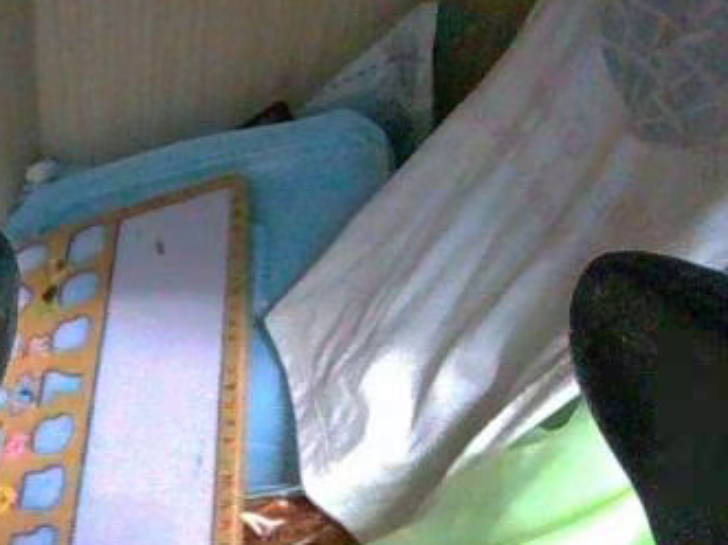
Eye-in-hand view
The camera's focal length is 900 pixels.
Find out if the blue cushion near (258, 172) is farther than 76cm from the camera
No.
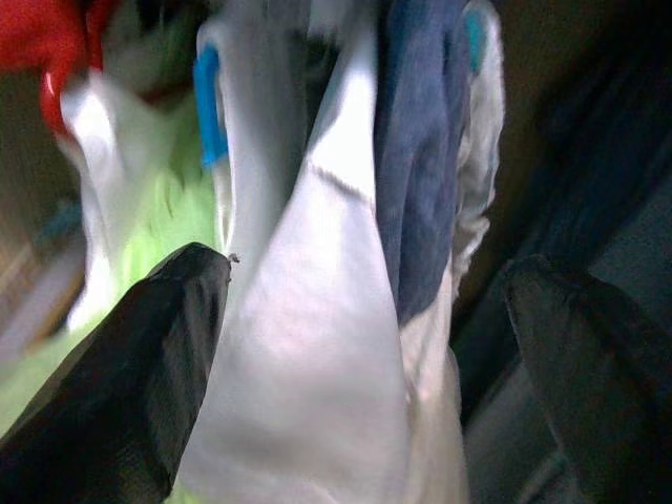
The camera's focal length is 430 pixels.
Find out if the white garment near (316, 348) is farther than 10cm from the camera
Yes.
